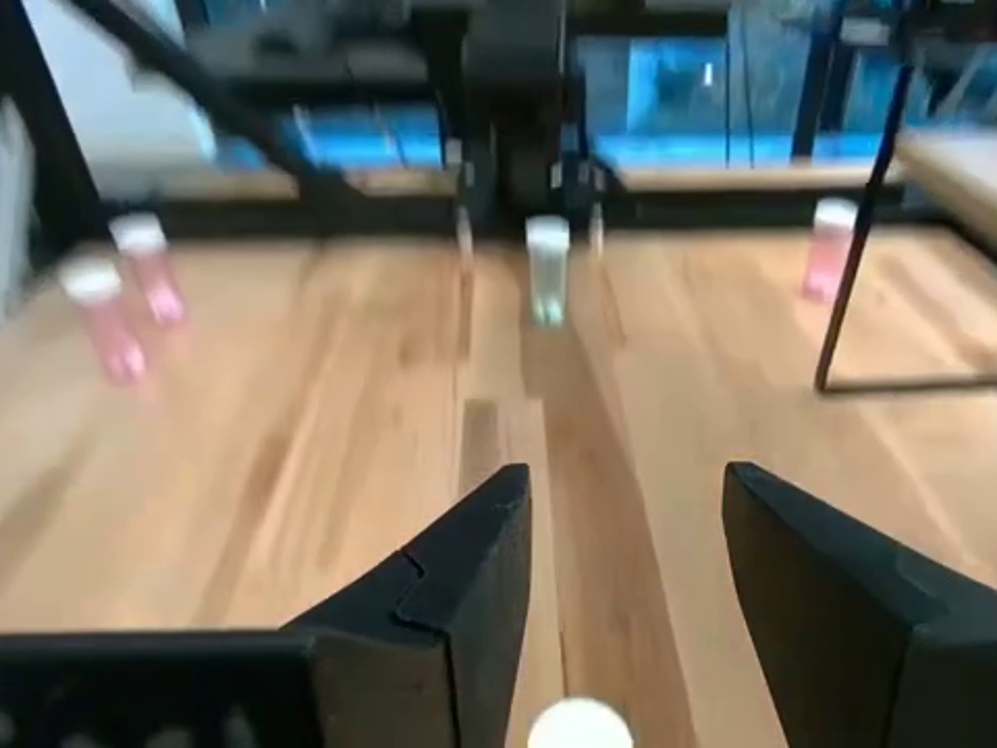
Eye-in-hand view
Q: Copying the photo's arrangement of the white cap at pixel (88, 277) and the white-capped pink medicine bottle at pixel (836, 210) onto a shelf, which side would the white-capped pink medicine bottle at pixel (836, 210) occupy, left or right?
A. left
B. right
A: B. right
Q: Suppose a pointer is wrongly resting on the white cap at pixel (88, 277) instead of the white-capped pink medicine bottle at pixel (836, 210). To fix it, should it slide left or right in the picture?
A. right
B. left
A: A. right
